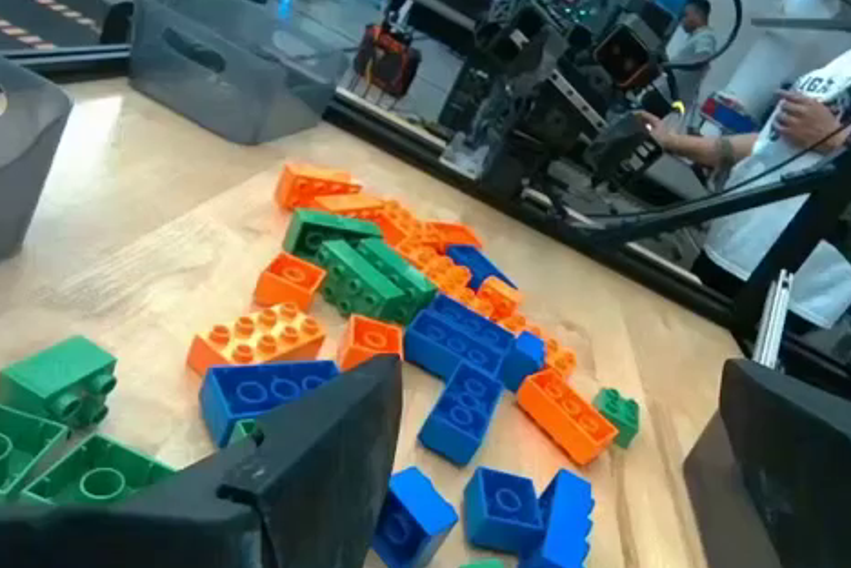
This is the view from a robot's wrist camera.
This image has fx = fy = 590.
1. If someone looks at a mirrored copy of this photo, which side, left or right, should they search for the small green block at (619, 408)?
left
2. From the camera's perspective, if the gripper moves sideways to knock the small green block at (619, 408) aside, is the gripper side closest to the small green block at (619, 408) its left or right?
right
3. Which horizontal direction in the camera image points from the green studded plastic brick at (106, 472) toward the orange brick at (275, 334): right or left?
right
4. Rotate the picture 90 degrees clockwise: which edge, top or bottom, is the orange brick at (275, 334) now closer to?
top
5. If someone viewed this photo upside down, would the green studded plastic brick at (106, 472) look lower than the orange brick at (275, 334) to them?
no
